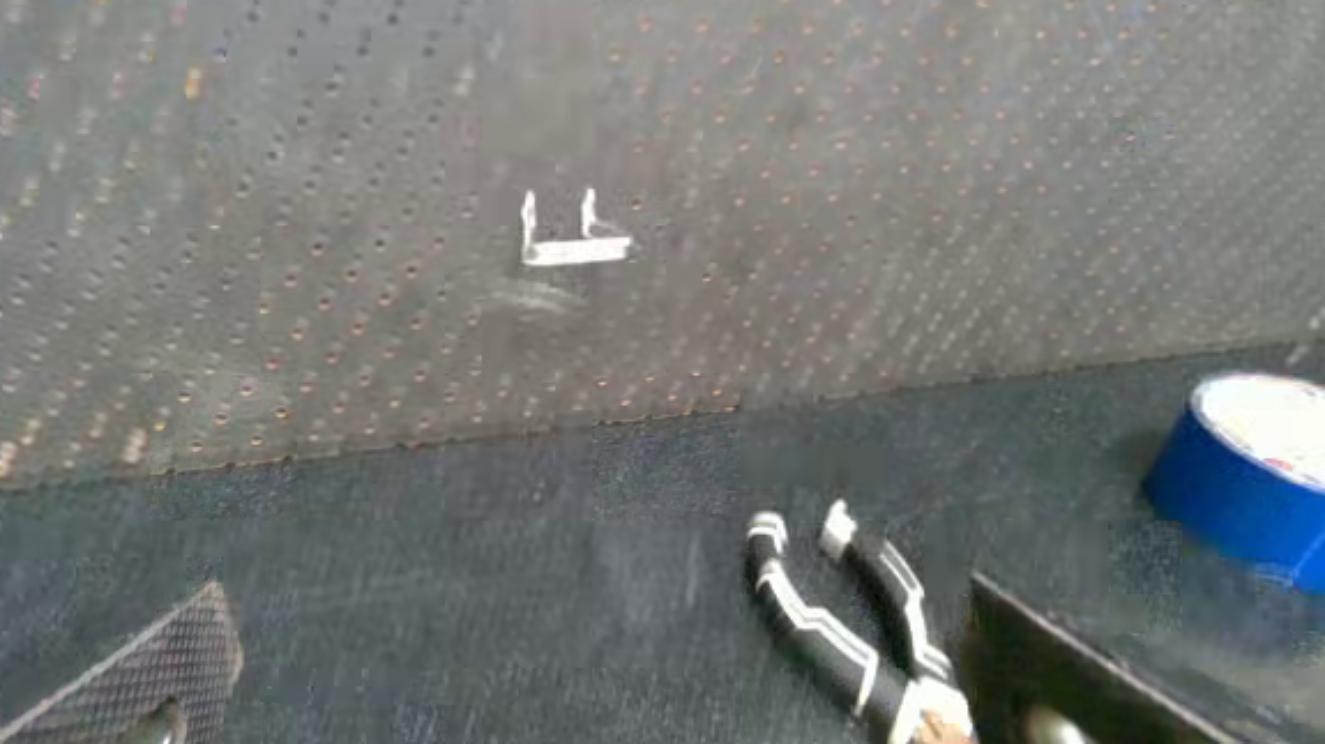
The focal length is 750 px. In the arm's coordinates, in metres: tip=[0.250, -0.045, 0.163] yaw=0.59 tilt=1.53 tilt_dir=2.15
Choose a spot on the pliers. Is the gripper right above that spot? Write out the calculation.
Pliers: pixel (833, 648)
Spot straight below the gripper: below the picture
Gap right in the picture ≈ 0.090 m
Gap up in the picture ≈ 0.113 m
Picture right, in the arm's axes = (cos(yaw), sin(yaw)) = (cos(0.59), sin(0.59)) = (0.831, 0.556)
Picture up, in the arm's axes = (-sin(yaw), cos(yaw)) = (-0.556, 0.831)
Move = gap right × picture right + gap up × picture up = 0.090 × (0.831, 0.556) + 0.113 × (-0.556, 0.831) = (0.012, 0.144) m
New position = tip + move = (0.250, -0.045) + (0.012, 0.144) = (0.262, 0.099) m
Distance to move = √(0.012² + 0.144²) = 0.144 m
Lined up (within 0.02 m)? 0.144 ≥ 0.02, so no
